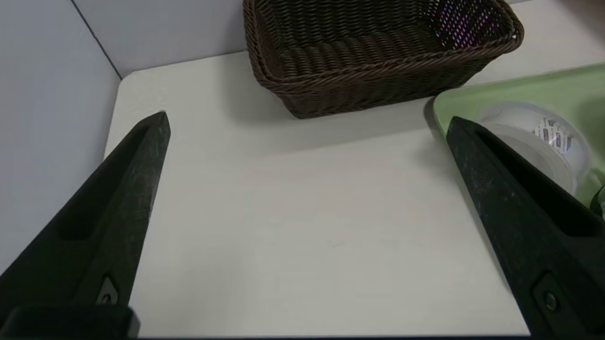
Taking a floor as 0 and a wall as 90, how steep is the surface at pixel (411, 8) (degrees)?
86
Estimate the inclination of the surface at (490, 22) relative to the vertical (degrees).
15
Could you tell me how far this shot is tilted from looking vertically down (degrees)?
33
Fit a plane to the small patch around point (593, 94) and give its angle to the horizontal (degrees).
1
